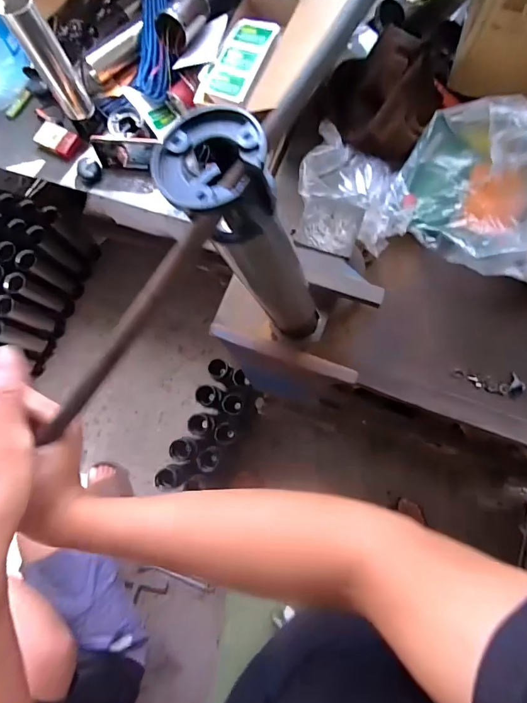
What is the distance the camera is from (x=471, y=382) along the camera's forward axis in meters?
0.710

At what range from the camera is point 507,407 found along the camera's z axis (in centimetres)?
69.1

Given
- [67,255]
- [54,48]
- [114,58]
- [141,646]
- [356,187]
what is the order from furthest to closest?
[67,255] > [141,646] > [114,58] > [54,48] > [356,187]

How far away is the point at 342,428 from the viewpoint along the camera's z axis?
1397 millimetres

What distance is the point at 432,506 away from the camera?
132.6 cm

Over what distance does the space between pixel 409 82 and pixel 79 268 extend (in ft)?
3.953

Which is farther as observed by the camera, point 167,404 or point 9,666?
point 167,404

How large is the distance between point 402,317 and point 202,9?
810 millimetres

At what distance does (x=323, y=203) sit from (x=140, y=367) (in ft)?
3.388

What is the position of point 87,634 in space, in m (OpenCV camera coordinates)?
(-0.383, 0.617, 0.942)

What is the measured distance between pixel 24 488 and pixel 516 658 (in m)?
0.273

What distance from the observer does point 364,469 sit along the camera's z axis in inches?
55.36

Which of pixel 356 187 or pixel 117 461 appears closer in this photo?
pixel 356 187

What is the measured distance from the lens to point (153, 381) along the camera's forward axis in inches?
57.65

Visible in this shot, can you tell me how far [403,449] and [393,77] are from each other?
1.064 metres

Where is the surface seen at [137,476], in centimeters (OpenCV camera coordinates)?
(-42.7, 42.2, 143.7)

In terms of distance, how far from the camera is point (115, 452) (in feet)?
4.732

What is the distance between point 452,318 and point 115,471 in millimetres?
1192

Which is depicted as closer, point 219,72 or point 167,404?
point 219,72

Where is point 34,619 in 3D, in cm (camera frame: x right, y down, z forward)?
(-30.8, 36.1, 58.2)

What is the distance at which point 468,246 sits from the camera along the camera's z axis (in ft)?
2.114

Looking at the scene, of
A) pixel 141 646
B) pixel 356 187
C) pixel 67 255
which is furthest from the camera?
pixel 67 255

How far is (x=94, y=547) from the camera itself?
1.076 ft
